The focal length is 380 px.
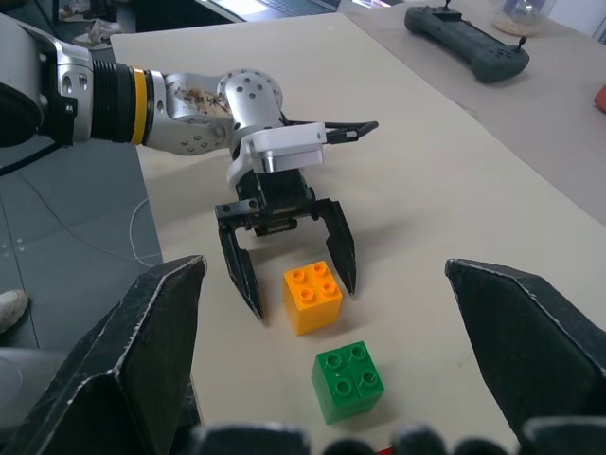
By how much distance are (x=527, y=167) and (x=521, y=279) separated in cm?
38.5

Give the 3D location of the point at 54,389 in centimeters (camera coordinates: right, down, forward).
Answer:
(-3.6, 2.4, 5.5)

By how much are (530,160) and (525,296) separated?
405 mm

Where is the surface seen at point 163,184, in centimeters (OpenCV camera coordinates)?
(-12.8, -4.0, 35.3)

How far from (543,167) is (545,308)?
407 mm

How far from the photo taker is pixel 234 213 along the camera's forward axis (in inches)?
10.55

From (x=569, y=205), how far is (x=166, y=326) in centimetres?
41.1

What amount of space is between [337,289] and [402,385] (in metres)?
0.074

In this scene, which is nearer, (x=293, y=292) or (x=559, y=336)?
(x=559, y=336)

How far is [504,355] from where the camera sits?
0.077 m

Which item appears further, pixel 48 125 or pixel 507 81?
pixel 507 81

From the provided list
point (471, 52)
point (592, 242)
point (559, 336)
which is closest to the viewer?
point (559, 336)

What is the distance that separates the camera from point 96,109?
26.5 centimetres

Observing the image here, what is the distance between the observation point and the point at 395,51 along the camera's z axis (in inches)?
23.09

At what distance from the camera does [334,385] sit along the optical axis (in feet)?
0.687

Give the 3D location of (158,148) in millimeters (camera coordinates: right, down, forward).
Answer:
(-115, -64, 306)

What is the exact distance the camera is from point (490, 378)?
0.083 m

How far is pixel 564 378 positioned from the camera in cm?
6.2

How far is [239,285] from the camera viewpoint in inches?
10.34

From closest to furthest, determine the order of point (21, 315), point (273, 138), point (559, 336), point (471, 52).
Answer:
1. point (559, 336)
2. point (273, 138)
3. point (471, 52)
4. point (21, 315)

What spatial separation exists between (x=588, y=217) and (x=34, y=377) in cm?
56.8

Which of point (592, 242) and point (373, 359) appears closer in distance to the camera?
point (373, 359)

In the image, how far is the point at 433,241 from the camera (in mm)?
319
